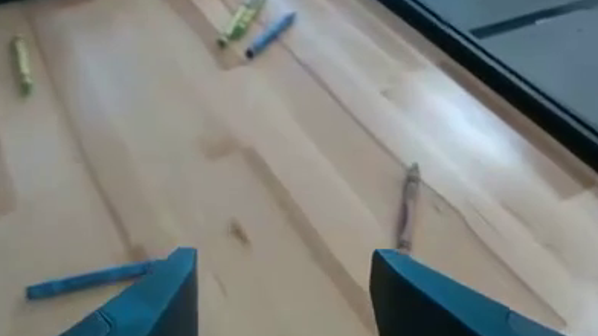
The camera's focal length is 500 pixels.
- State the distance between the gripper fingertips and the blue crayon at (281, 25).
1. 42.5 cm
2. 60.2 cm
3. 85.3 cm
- 1. 42.5 cm
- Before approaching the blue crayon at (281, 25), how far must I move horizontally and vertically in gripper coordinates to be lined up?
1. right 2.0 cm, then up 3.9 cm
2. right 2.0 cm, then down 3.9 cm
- 1. right 2.0 cm, then up 3.9 cm
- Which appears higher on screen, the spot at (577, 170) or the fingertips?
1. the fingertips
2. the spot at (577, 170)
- 2. the spot at (577, 170)
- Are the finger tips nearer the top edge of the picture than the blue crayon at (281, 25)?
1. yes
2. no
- 2. no
